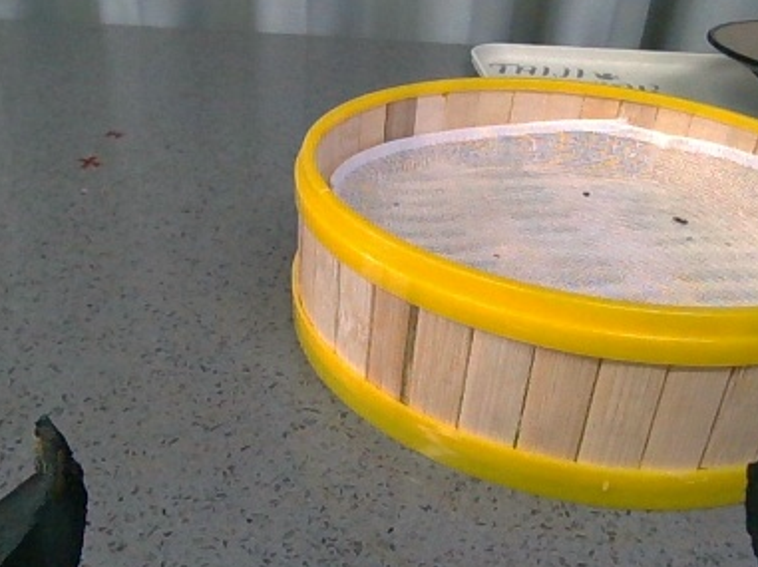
Question: What's the distance from the claw tips to the yellow-rimmed wooden steamer basket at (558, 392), in m?
Answer: 0.13 metres

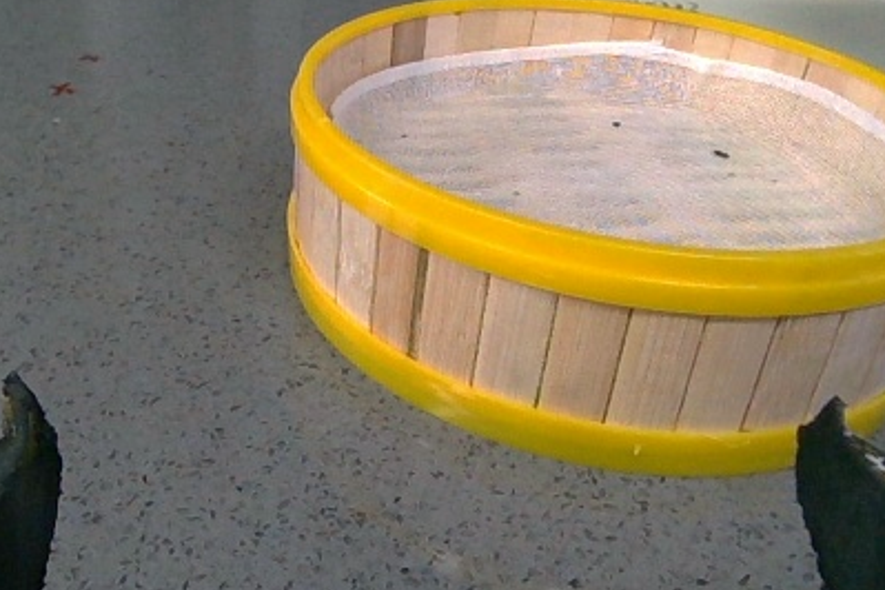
Question: What's the distance from the claw tips to the yellow-rimmed wooden steamer basket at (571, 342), in m?
Answer: 0.12 metres

